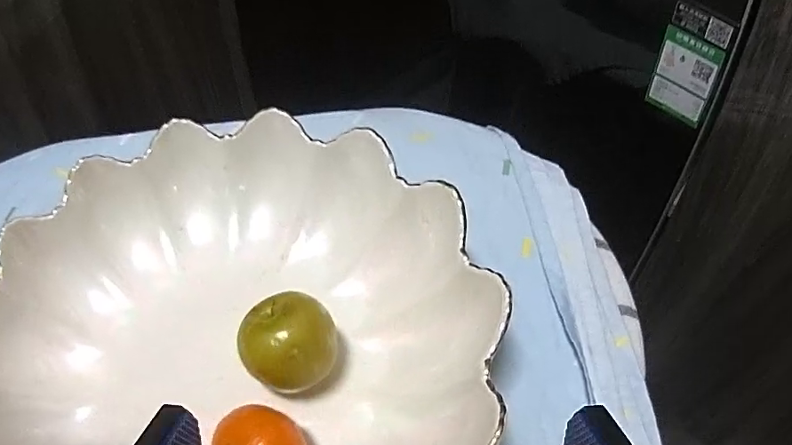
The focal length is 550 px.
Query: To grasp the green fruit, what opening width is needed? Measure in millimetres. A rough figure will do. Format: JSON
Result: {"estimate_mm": 48}
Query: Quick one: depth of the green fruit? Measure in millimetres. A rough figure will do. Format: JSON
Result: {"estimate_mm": 246}
